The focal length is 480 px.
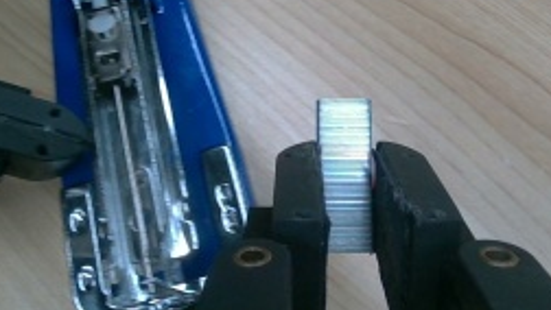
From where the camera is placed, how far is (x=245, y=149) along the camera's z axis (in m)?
0.165

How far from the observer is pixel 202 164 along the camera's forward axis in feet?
0.485

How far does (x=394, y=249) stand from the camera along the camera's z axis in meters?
0.079

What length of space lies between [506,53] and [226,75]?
0.340 feet

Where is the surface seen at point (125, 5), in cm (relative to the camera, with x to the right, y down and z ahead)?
(-4.6, -4.7, 15.1)

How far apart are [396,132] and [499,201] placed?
0.135 feet

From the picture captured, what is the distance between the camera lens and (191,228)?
139 millimetres

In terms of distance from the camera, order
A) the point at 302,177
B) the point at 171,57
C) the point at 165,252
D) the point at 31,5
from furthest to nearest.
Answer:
the point at 31,5, the point at 171,57, the point at 165,252, the point at 302,177

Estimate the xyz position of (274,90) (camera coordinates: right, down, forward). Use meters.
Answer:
(0.000, -0.023, 0.172)

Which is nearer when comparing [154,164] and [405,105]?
[154,164]

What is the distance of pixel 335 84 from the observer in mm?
171

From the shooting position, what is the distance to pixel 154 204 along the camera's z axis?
140 mm

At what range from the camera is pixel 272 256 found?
7.0cm

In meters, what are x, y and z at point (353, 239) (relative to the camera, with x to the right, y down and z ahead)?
(0.016, 0.017, 0.094)

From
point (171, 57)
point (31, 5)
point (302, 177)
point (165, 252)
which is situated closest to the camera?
point (302, 177)

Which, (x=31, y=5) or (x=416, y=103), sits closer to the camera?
(x=416, y=103)

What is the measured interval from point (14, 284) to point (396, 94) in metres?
0.141

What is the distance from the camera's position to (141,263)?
0.137 metres

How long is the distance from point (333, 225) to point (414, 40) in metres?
0.107

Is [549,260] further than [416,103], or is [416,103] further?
[416,103]

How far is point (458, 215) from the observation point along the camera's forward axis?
7.2 cm

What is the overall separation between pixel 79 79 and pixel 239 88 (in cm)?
5.3

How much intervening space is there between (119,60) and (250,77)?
1.86 inches
